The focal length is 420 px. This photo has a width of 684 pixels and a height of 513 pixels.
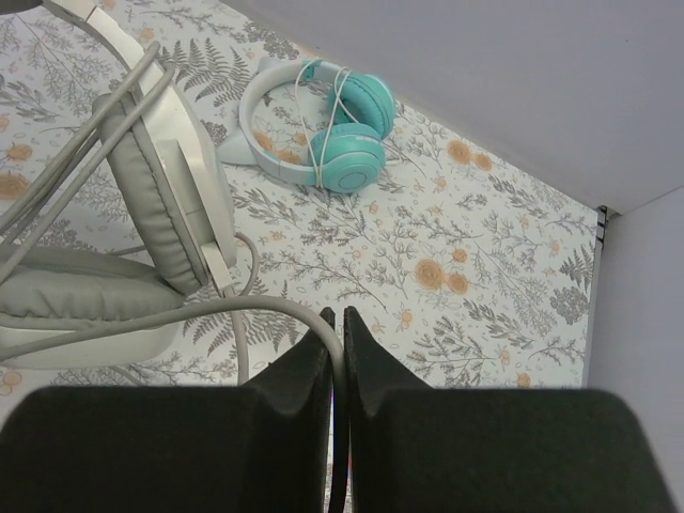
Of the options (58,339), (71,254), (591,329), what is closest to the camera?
(58,339)

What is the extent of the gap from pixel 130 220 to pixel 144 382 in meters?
0.163

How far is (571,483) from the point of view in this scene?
0.029m

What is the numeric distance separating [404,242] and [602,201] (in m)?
0.379

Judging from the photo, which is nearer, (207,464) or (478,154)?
(207,464)

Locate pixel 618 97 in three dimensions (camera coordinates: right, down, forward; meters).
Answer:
(0.349, -0.207, 0.525)

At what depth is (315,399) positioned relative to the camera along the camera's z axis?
71 millimetres

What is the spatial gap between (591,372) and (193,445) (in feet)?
2.113

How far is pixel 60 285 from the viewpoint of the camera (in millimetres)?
196

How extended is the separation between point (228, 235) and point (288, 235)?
0.250 metres

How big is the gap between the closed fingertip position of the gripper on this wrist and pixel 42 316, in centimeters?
14.5

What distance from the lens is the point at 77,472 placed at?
3.0 centimetres

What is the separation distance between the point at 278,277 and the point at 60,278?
10.53 inches

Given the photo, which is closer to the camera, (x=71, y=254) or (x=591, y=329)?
(x=71, y=254)

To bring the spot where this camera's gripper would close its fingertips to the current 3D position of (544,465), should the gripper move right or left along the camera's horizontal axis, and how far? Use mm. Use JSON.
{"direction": "right", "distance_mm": 16}

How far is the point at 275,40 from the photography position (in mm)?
570

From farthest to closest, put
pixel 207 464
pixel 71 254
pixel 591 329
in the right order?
pixel 591 329
pixel 71 254
pixel 207 464

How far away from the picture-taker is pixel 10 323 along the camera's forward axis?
18.5cm

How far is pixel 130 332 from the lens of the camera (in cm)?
21.6

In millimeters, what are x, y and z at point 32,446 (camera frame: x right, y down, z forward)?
(-23, 14, 31)

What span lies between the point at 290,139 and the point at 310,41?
178 mm

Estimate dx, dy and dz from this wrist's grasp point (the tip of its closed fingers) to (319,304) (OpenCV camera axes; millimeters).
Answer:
(-24, 28, 315)

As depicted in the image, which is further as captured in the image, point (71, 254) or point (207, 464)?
point (71, 254)

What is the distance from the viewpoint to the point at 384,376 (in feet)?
0.277

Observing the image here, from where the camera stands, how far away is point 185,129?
0.208m

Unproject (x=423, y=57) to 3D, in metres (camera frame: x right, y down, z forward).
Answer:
(0.111, -0.278, 0.568)

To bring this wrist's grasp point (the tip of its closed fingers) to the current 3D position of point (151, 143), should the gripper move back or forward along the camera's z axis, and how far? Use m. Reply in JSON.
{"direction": "forward", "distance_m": 0.053}
